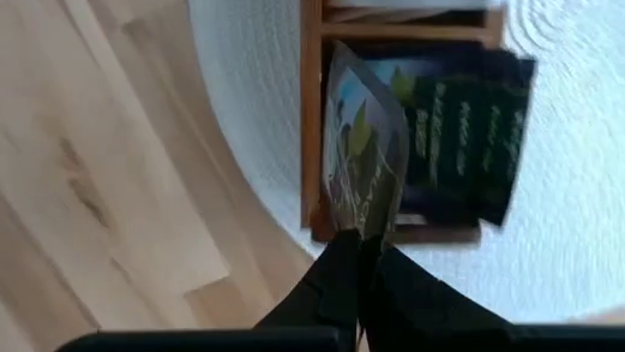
<question>Find the depth of the surface at (350, 172). Measure in centimetres.</question>
<answer>roughly 12.6 centimeters</answer>
<question>What's the depth to the surface at (208, 129), in centimetres?</question>
<answer>roughly 21.1 centimeters</answer>
<question>Find a dark sachet. Give the pixel, then the depth in centimetres.</question>
<answer>(362, 154), 11.4 centimeters</answer>
